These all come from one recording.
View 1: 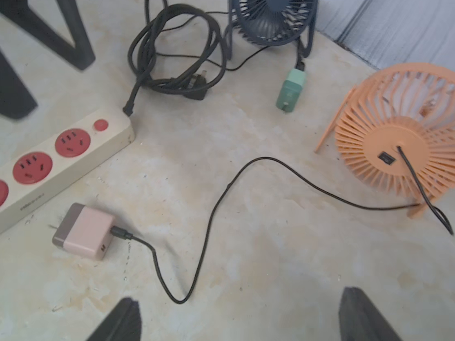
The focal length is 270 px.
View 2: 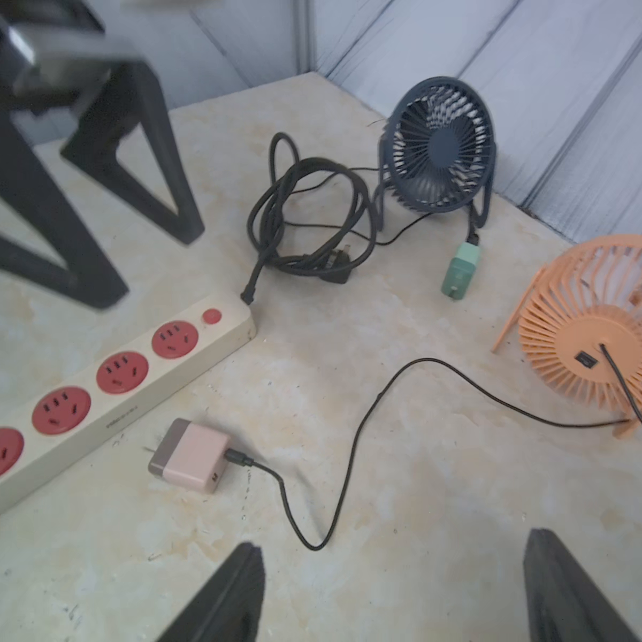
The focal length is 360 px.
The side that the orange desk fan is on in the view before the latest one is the right.
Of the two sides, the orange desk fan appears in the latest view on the right.
